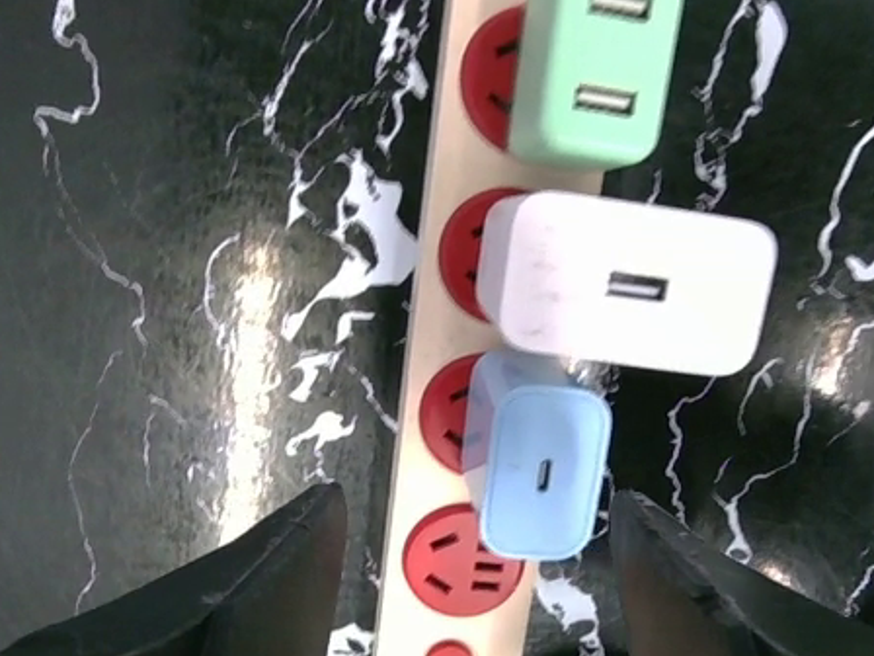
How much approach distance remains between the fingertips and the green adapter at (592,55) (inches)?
Roughly 2.7 inches

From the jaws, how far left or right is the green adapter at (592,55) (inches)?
0.9 inches right

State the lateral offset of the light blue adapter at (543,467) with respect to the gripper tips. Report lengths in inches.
0.6 inches right

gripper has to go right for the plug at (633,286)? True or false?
True

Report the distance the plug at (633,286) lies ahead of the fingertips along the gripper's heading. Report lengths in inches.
Roughly 1.4 inches

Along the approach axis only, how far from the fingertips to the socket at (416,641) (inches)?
Roughly 0.6 inches

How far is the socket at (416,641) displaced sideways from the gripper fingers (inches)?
0.8 inches left

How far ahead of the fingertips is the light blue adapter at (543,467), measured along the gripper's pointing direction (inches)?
Roughly 0.9 inches

